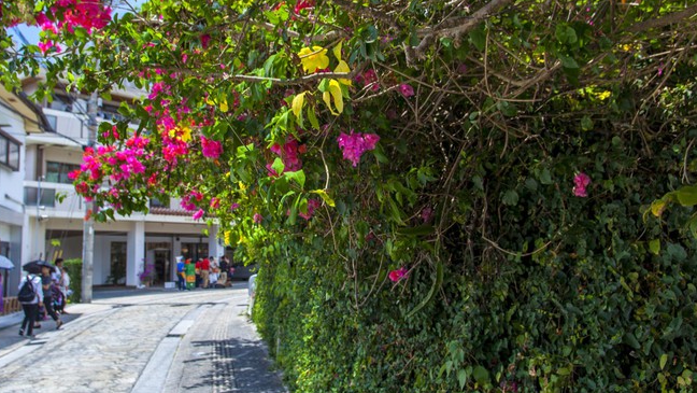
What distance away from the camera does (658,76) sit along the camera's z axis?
2.76m

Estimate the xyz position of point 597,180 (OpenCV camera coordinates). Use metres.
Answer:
(0.93, -0.06, 2.76)

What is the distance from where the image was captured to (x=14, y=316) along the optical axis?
20618 mm

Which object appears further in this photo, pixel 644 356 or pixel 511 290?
pixel 511 290

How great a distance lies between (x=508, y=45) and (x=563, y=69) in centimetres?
27

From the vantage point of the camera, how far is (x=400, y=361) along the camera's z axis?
13.2 ft

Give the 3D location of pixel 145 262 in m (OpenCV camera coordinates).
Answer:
(-10.66, 3.41, 37.99)

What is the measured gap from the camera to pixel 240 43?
3642 millimetres

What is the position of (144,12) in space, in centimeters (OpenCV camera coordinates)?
(-147, -133, 511)

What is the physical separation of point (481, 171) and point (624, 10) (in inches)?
36.5

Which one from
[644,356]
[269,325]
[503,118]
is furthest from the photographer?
[269,325]

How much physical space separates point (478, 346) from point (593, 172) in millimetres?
980

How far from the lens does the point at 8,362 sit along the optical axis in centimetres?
1199

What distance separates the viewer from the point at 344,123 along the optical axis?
10.6 ft

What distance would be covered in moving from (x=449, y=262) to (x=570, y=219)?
2.89 ft

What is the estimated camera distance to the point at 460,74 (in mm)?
3060

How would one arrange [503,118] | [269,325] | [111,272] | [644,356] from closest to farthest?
1. [644,356]
2. [503,118]
3. [269,325]
4. [111,272]

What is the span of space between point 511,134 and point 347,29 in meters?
0.86

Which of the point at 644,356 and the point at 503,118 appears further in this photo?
the point at 503,118

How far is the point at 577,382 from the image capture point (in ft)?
9.17

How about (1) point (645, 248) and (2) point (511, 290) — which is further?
(2) point (511, 290)

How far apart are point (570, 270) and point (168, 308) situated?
68.8 ft

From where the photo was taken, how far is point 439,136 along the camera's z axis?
138 inches
